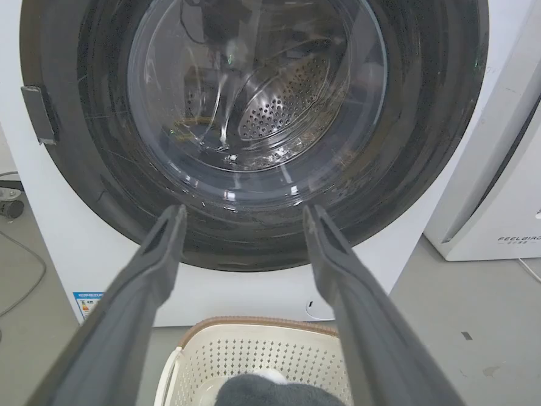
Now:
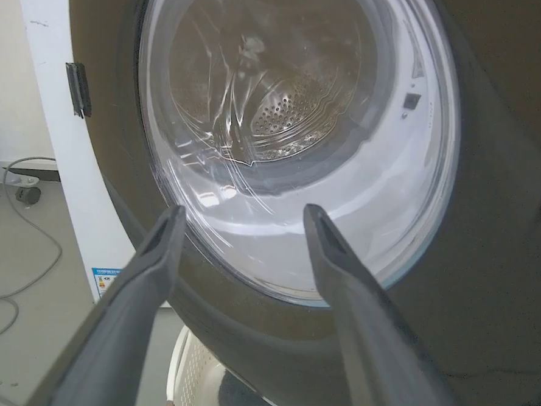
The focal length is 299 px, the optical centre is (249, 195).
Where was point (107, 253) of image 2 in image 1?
[88, 276]
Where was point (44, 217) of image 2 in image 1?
[28, 232]
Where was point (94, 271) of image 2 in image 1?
[75, 295]
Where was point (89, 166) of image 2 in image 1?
[59, 190]
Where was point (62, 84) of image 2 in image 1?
[21, 108]
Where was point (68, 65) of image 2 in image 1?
[24, 89]
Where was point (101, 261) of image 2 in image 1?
[82, 285]
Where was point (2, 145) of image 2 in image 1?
out of view
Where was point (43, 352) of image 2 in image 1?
[26, 381]
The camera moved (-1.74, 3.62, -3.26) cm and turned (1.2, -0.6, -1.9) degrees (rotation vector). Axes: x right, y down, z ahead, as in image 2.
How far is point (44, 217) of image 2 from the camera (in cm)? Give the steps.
Match in image 1: (28, 232)
Lens distortion: small
With the camera's turn undone = (28, 232) rotated by (-1.2, 0.6, 1.9) degrees = (31, 231)
Disparity in y = 231 - 217 = 14 px
Pixels from centre = 231 - 195 = 36 px
Depth = (focal length * move down - pixels from centre * move ahead) / disparity = (299 * 3.62 - 36 * (-3.26)) / 14 = (1082.38 - (-117.36)) / 14 = 1199.74 / 14 = 85.7 cm
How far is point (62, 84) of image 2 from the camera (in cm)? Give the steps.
Match in image 1: (21, 108)
Lens distortion: too large to triangulate
Estimated depth: about 36.8 cm
